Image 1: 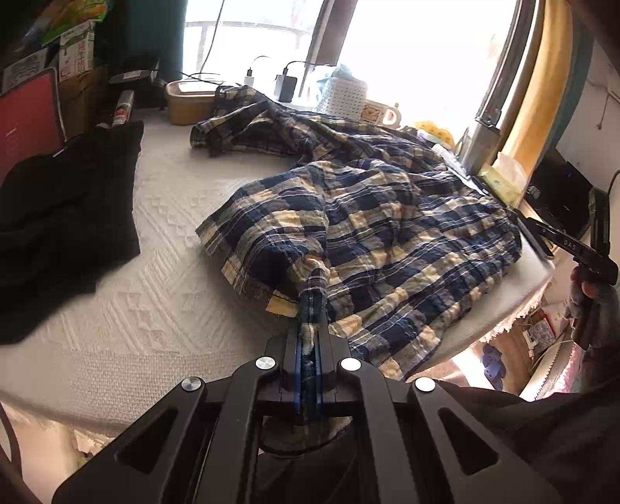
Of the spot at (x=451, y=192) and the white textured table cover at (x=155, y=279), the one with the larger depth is the spot at (x=451, y=192).
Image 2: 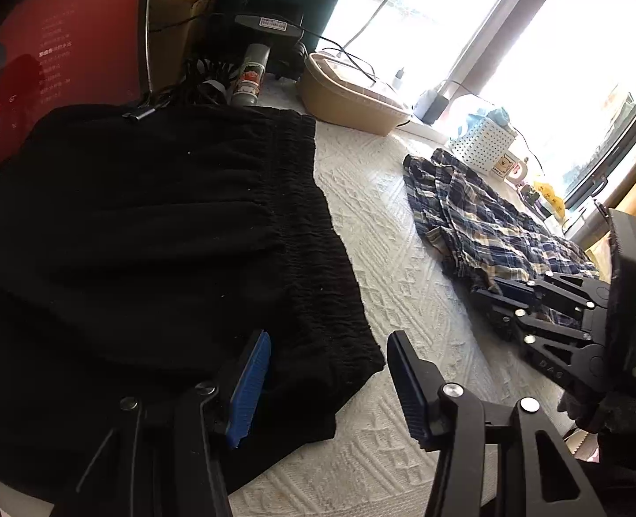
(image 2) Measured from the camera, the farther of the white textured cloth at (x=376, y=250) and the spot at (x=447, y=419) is the white textured cloth at (x=376, y=250).
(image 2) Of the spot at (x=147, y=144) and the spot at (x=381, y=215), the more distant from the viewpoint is the spot at (x=381, y=215).
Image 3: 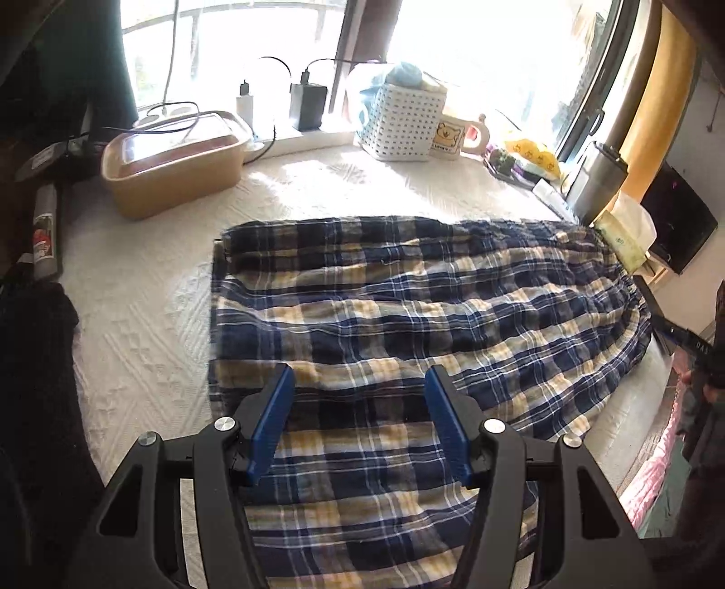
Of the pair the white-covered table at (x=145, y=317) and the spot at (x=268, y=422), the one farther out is the white-covered table at (x=145, y=317).
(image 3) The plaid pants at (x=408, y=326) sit 6.7 inches from the camera.
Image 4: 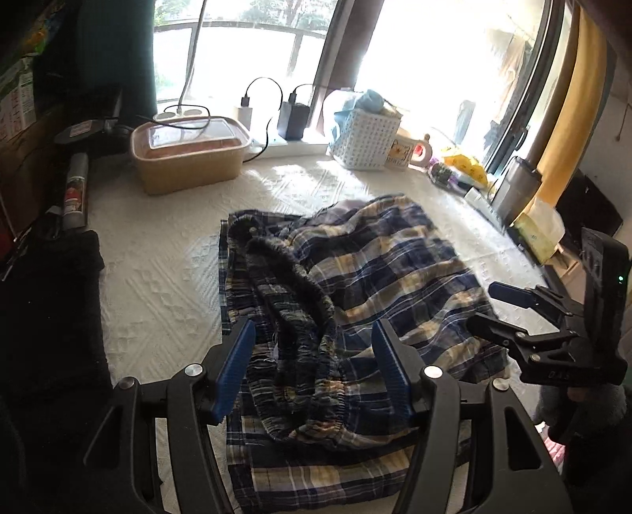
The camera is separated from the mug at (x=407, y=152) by 17.2 inches.
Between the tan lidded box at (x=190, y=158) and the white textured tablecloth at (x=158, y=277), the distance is 5.6 inches.
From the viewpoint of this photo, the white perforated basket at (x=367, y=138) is 14.6 inches away.
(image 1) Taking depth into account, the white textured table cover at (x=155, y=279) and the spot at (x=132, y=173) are 5.4 inches apart.
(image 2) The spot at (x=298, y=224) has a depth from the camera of 6.4 inches.
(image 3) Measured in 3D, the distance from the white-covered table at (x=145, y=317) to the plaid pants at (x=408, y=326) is 7.4 inches.
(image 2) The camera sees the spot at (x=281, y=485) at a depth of 3.8 inches.
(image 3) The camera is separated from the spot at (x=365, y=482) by 4.7 inches.
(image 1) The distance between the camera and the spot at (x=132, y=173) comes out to 7.5 inches.
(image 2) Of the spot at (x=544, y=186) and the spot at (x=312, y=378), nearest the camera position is the spot at (x=312, y=378).
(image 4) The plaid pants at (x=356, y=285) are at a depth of 7.3 inches.
